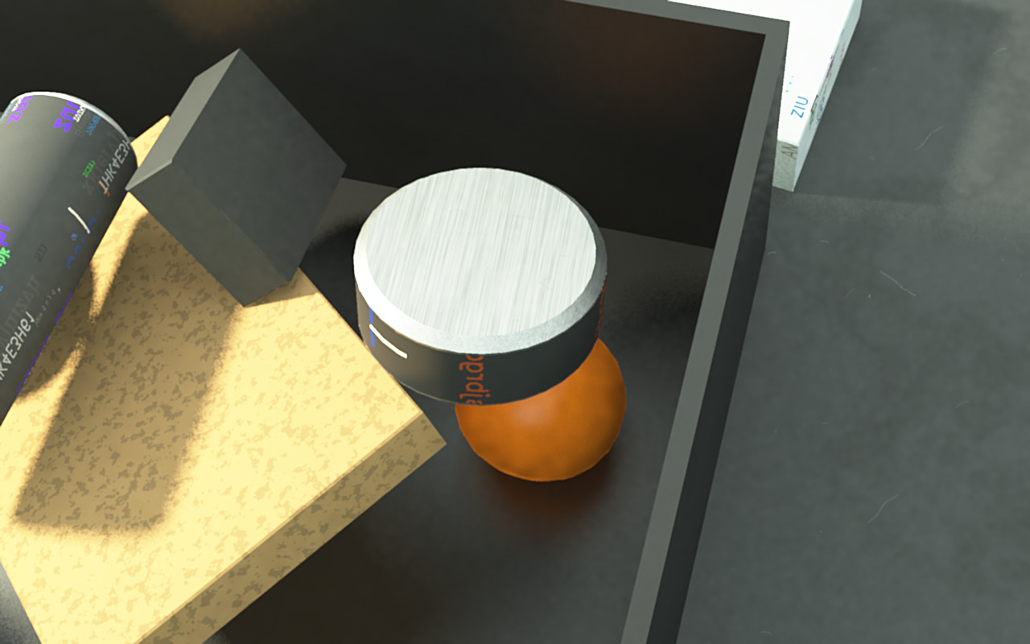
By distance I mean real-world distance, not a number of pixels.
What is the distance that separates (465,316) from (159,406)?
12.8 centimetres

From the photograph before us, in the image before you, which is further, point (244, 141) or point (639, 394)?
point (639, 394)

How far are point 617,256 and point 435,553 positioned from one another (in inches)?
6.04

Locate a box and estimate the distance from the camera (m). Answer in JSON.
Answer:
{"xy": [239, 179], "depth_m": 0.609}

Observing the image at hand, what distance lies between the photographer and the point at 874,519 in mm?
690

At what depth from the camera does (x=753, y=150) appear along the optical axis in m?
0.572

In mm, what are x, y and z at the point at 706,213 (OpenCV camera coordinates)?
(80, -45, 717)

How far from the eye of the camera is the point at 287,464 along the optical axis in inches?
22.37

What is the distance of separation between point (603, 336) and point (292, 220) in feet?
0.543

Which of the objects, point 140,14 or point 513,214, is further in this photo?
point 140,14

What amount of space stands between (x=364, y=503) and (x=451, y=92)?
190 mm

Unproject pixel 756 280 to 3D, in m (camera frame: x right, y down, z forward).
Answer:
(0.102, -0.017, 0.721)

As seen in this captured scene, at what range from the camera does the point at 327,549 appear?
0.700 meters

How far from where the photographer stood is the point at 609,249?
748mm

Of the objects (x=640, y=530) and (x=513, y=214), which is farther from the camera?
(x=640, y=530)

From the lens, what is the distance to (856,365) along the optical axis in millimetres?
719

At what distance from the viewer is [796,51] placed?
739 mm

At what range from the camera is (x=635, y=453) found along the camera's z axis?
70.7cm
